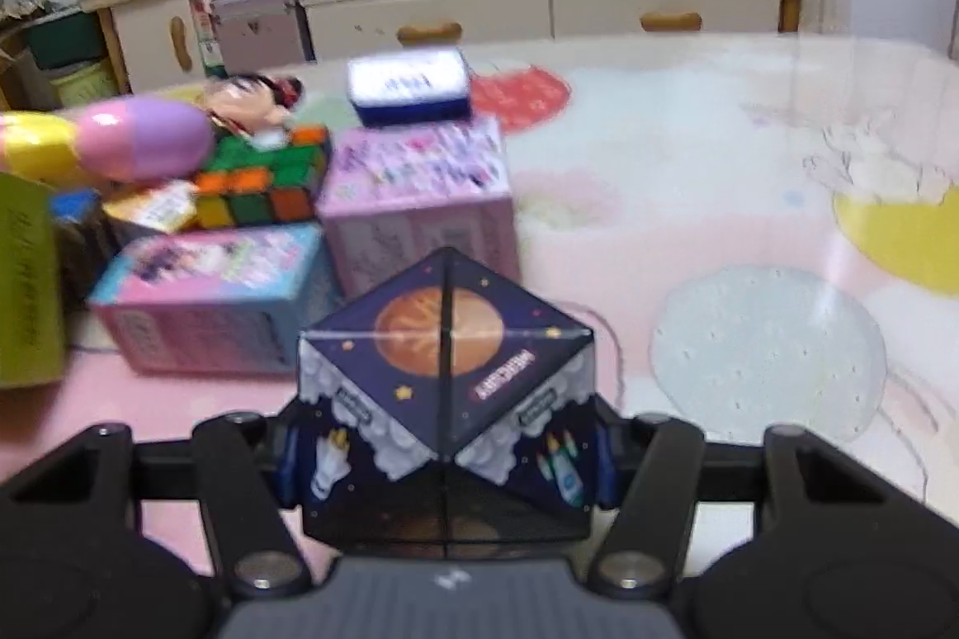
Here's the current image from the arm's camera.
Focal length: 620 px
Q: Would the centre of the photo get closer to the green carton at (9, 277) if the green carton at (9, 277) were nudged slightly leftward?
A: No.
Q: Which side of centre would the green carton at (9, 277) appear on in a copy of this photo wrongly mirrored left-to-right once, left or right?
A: Right.
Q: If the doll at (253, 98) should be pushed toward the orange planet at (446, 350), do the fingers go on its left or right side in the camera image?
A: Left.
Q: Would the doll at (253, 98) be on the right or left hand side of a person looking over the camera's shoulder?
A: Left.
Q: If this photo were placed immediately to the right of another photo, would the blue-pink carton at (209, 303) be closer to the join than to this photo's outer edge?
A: Yes.
